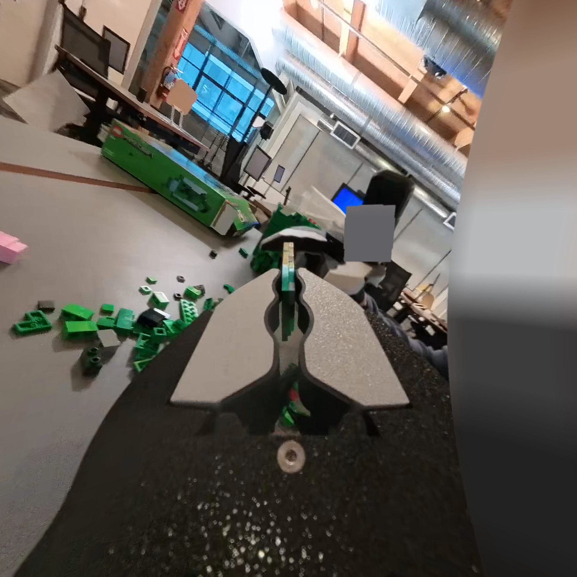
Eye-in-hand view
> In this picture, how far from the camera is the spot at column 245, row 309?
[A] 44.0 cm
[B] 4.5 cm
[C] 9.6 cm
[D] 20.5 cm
[C]
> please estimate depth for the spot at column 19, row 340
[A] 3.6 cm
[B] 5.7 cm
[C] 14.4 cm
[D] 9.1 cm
[C]
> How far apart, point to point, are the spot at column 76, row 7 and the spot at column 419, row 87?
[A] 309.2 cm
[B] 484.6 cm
[B]
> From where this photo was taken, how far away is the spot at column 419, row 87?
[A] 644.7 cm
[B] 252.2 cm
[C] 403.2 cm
[C]
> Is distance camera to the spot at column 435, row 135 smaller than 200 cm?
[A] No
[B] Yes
[A]
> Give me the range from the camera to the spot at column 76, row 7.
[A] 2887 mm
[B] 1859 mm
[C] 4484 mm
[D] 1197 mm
[A]
